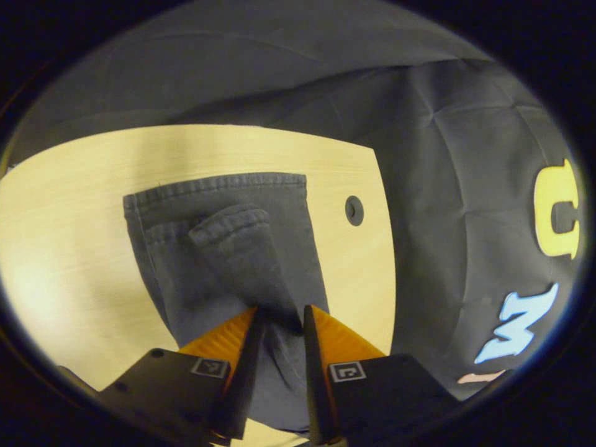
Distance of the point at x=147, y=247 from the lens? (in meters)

0.118 m.

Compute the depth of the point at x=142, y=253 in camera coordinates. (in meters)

0.118 m.

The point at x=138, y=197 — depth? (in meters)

0.113 m.

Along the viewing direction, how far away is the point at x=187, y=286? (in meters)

0.124 m.

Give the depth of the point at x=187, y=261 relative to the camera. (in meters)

0.125 m.

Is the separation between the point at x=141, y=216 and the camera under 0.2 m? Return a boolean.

True

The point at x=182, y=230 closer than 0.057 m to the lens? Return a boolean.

False

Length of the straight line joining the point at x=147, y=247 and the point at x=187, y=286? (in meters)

0.046 m.

